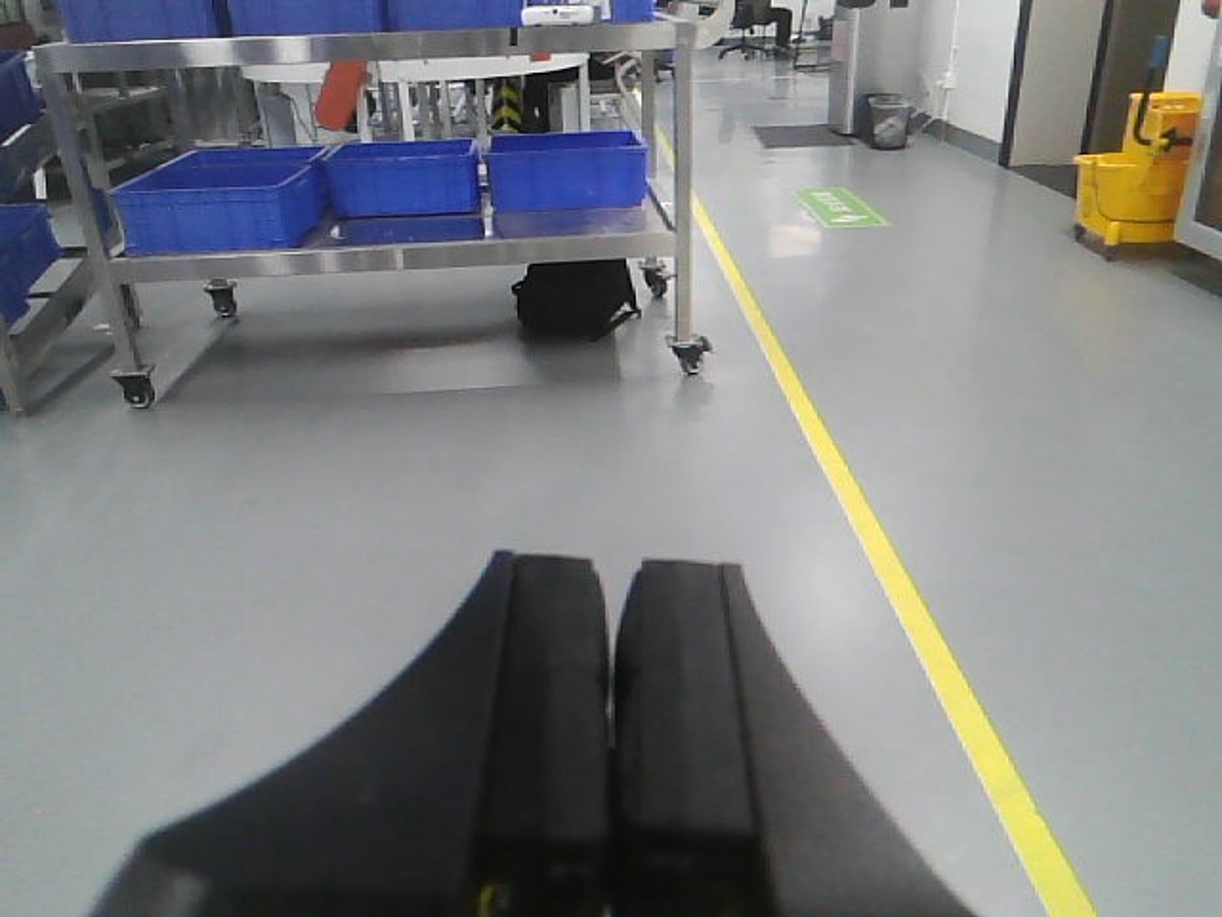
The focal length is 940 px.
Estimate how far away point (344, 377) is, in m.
2.55
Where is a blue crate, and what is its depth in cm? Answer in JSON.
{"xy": [537, 170], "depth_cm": 259.7}
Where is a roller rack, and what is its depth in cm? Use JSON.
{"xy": [652, 234], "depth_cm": 230.8}
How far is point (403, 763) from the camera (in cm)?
7.9
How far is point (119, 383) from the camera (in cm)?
237.1
